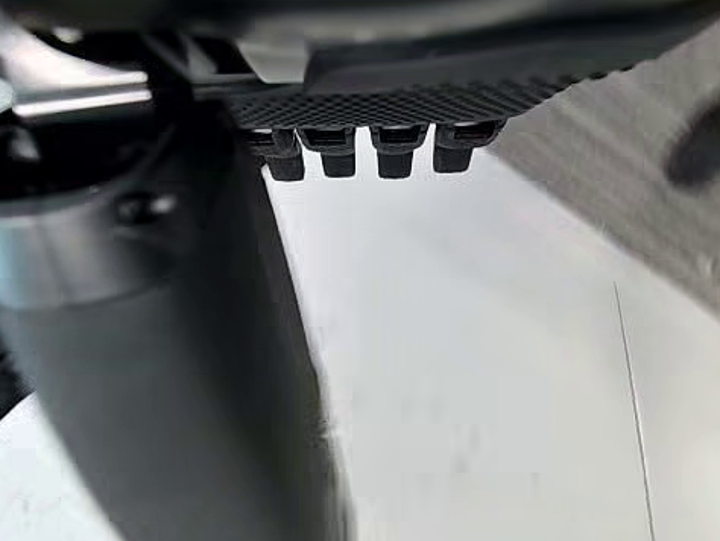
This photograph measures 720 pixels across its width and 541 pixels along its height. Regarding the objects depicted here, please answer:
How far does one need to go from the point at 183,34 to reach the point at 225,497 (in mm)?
59

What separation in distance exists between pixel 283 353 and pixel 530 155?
25.44 inches

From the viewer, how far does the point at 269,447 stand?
0.218 ft

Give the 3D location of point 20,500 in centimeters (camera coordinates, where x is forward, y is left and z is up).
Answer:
(19.3, 14.1, -9.5)

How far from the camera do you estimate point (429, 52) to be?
2.11 inches

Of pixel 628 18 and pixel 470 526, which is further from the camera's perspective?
pixel 470 526

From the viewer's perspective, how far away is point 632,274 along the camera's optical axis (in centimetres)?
62.8

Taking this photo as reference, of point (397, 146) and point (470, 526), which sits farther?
point (470, 526)

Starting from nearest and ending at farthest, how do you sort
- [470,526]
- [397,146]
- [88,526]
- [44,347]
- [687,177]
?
1. [44,347]
2. [397,146]
3. [88,526]
4. [470,526]
5. [687,177]

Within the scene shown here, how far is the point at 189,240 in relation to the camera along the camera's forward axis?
5.0cm

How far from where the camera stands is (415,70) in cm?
5.8

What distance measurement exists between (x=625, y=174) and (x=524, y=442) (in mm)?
434

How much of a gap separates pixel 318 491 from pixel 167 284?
0.160 ft

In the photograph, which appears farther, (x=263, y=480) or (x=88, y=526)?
(x=88, y=526)

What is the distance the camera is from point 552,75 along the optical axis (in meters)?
0.06

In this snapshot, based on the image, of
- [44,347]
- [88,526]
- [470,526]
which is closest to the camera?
[44,347]

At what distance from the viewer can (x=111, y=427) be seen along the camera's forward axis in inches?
2.15

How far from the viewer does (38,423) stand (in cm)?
21.3

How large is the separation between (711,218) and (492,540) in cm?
55.0

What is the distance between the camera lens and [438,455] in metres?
0.30

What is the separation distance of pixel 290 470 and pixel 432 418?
26.4 cm

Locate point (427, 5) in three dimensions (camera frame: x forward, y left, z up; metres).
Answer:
(0.047, -0.007, 0.028)

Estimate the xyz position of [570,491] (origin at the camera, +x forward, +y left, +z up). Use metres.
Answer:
(0.337, -0.152, -0.160)
